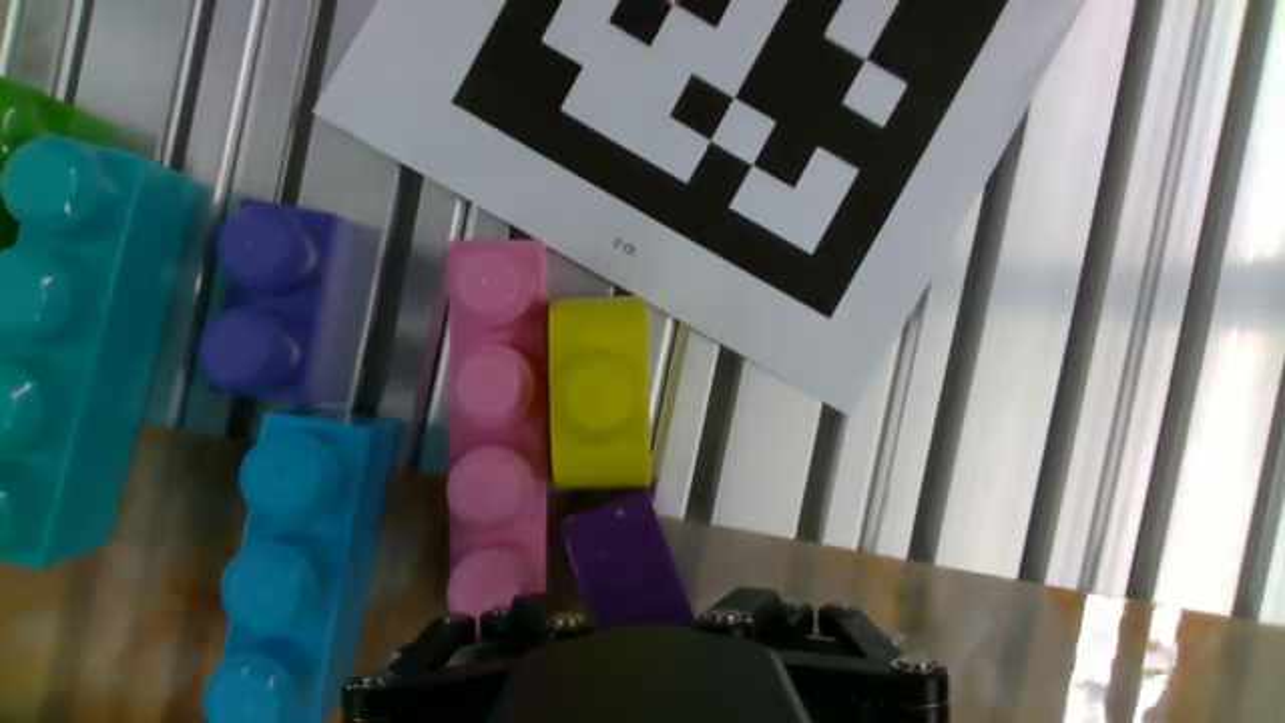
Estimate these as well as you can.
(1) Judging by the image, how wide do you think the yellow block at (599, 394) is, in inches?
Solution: 1 in
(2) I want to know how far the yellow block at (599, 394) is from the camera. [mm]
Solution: 264 mm
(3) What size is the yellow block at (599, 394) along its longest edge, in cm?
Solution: 6 cm
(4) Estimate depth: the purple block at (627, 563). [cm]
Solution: 28 cm
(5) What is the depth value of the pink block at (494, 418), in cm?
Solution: 28 cm
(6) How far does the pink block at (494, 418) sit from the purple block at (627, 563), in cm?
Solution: 6 cm
